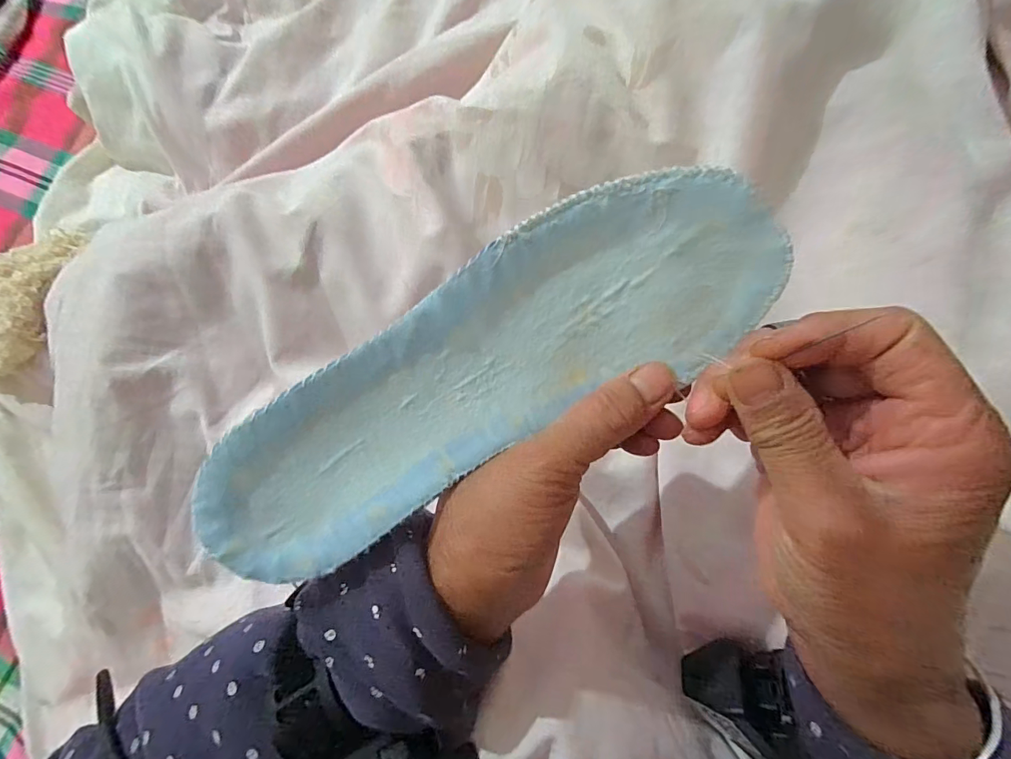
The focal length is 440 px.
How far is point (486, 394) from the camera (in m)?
0.160
